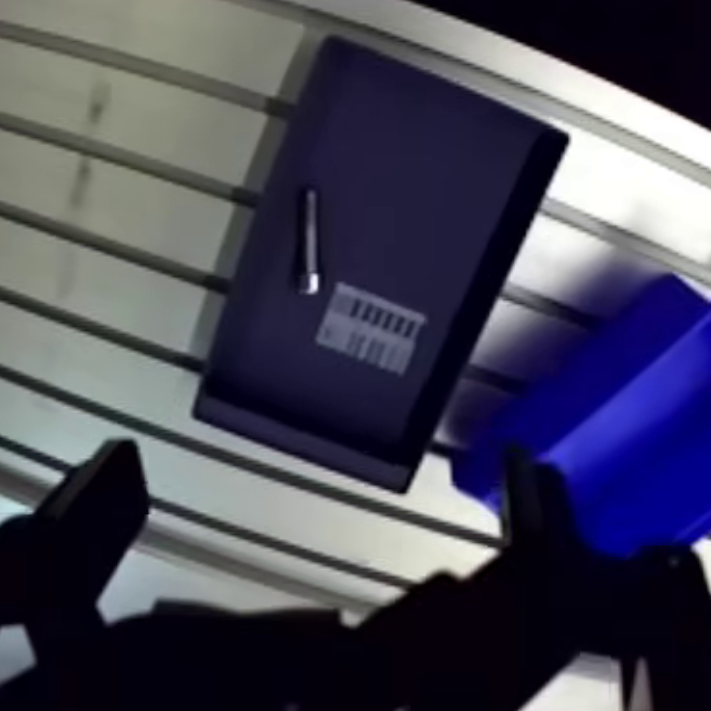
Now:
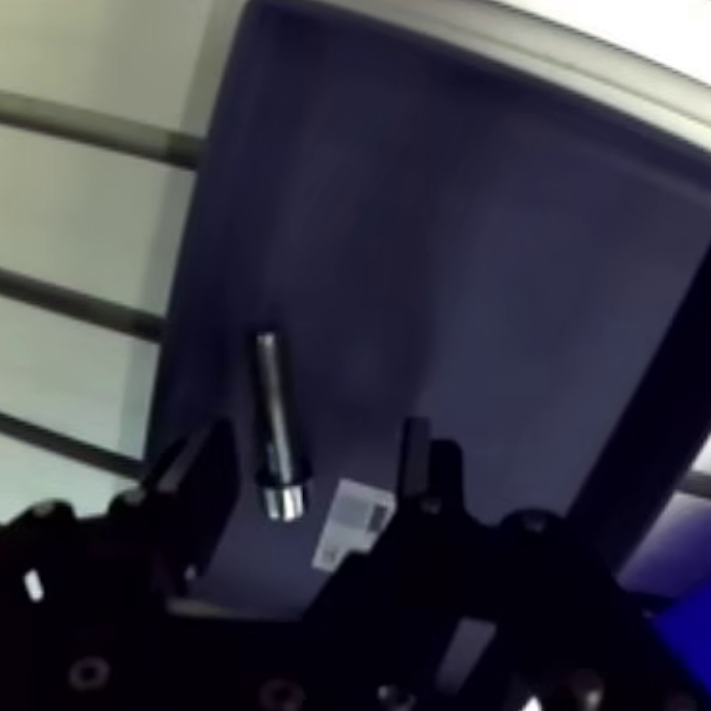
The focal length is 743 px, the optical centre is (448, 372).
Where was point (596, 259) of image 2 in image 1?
[470, 165]
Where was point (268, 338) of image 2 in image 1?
[311, 194]
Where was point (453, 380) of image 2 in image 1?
[400, 226]
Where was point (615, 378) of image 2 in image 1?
[481, 228]
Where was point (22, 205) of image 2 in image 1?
[184, 129]
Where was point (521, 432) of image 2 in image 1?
[433, 256]
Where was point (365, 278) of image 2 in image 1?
[360, 171]
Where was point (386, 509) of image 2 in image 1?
[361, 302]
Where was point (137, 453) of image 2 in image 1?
[228, 274]
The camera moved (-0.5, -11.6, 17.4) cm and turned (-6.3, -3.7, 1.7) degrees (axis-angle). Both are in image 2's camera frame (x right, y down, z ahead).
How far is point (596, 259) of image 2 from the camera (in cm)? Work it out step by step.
In image 1: (470, 165)
Lens distortion: small
With the camera's turn undone = (470, 165) rotated by (6.3, 3.7, -1.7) degrees = (512, 71)
Shift in y = 71 - 259 = -188 px
Pixels from centre = 71 - 372 = -301 px
Depth = (focal length * move down - pixels from centre * move ahead) / shift = (743 * (-11.6) - (-301) * 17.4) / (-188) = (-8618.8 - (-5237.4)) / (-188) = -3381.4 / (-188) = 18.0 cm
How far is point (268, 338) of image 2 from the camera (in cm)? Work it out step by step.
In image 1: (311, 194)
Lens distortion: small
With the camera's turn undone = (311, 194) rotated by (6.3, 3.7, -1.7) degrees = (350, 111)
Shift in y = 111 - 338 = -227 px
Pixels from centre = 111 - 372 = -261 px
Depth = (focal length * move down - pixels from centre * move ahead) / shift = (743 * (-11.6) - (-261) * 17.4) / (-227) = (-8618.8 - (-4541.4)) / (-227) = -4077.4 / (-227) = 18.0 cm
